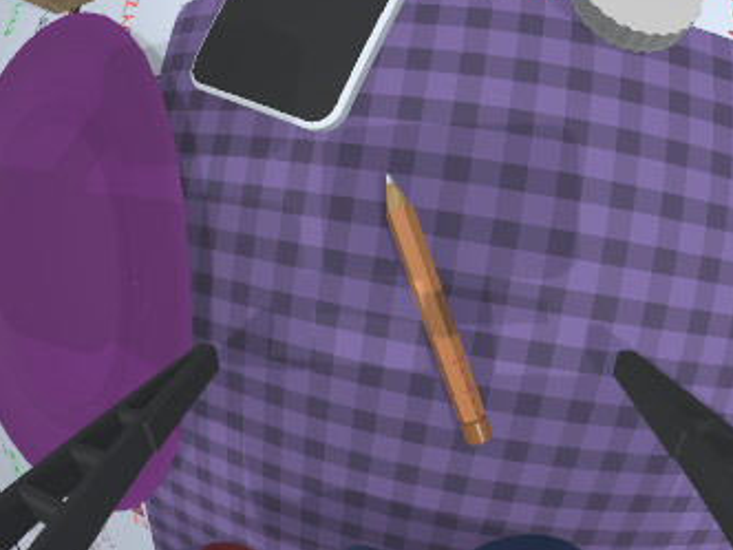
- does the pencil at x=436, y=316 sit closer to the lens than the plate at x=73, y=239 does
A: Yes
B: No
- A
- Which is nearer to us in this shot, the spot at x=608, y=20 or the spot at x=104, y=45?
A: the spot at x=608, y=20
B: the spot at x=104, y=45
- A
- Depth-wise, which is further back, the spot at x=98, y=1 or the spot at x=365, y=58?
A: the spot at x=365, y=58
B: the spot at x=98, y=1
- B
- Can you measure the pencil at x=436, y=316 to the plate at x=73, y=239?
A: 107 mm
B: 175 mm
- B
- What's the distance to the spot at x=387, y=363 from the camera position?
A: 228 mm
B: 135 mm
C: 80 mm
- B
